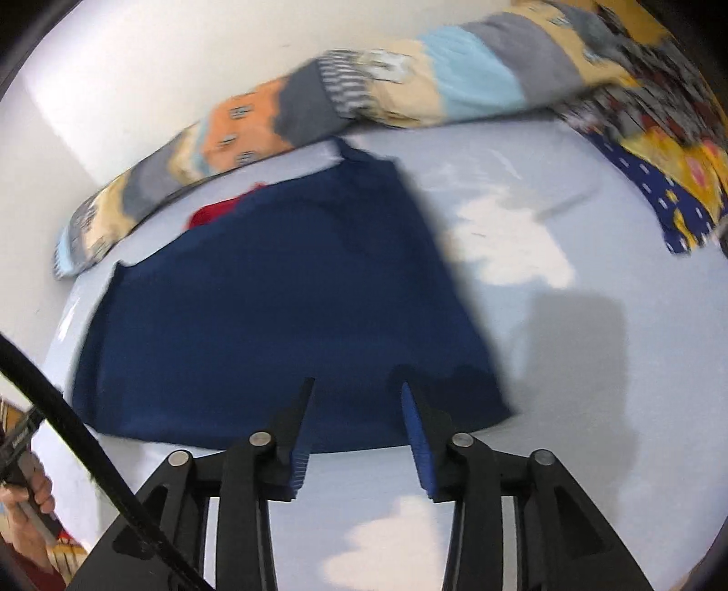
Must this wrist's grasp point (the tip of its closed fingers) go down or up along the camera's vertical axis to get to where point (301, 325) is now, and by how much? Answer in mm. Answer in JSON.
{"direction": "up", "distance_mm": 26}

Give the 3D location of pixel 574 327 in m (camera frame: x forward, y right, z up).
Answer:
(0.176, 0.171, -0.012)

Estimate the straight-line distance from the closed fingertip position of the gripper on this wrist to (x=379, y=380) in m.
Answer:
0.062

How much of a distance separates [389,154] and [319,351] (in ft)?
1.000

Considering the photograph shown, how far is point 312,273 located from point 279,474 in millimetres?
202

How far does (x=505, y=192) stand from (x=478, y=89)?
0.671 feet

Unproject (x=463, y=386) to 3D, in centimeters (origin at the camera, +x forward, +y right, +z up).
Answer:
(17.4, 6.8, -4.9)

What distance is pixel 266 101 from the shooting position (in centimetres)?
39.1

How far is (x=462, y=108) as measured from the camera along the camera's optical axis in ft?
1.050

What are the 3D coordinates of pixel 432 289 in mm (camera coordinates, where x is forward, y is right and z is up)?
(214, 55, 18)

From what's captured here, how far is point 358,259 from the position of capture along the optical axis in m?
0.244

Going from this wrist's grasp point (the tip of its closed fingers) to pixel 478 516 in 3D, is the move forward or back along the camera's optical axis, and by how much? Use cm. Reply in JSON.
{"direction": "back", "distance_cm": 8.2}

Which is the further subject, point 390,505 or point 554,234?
point 554,234

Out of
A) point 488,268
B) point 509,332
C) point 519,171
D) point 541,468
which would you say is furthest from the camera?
point 519,171

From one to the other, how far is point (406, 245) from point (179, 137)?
602mm

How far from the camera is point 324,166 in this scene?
389 mm

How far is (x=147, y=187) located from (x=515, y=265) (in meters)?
0.718

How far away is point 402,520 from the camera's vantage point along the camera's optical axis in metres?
0.149

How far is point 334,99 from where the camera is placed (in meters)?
0.333

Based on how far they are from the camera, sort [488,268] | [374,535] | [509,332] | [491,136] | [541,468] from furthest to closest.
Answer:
[491,136], [488,268], [509,332], [374,535], [541,468]

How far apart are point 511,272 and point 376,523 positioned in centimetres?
22.5

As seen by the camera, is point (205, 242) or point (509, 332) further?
point (205, 242)

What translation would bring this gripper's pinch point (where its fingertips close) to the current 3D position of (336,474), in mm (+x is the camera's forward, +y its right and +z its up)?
(48, -20, -81)

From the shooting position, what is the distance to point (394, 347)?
19.9 centimetres

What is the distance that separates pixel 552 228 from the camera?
224mm

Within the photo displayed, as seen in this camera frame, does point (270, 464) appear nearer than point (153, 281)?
Yes

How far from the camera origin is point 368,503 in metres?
0.161
